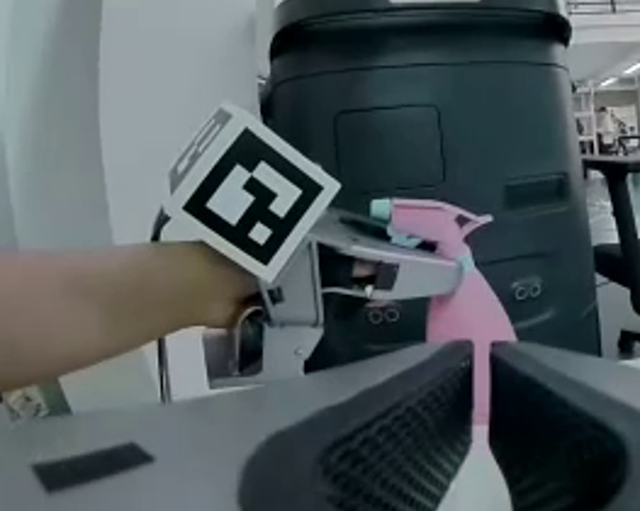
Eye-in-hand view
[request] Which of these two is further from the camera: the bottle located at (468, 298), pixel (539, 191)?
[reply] Farther: pixel (539, 191)
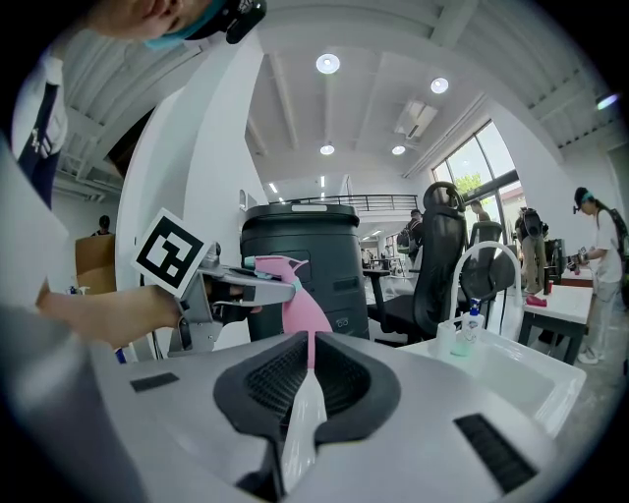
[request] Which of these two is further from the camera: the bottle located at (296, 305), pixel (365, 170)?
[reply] Farther: pixel (365, 170)
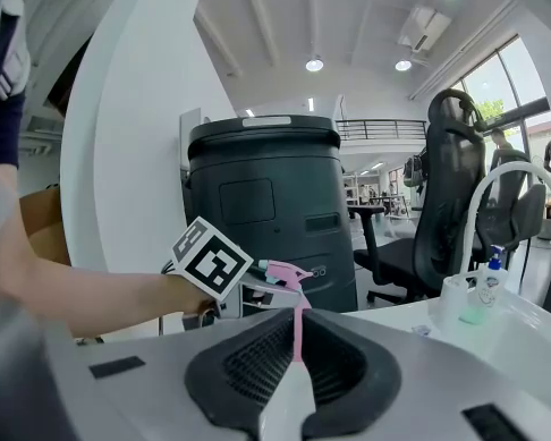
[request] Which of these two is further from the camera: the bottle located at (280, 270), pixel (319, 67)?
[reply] Farther: pixel (319, 67)
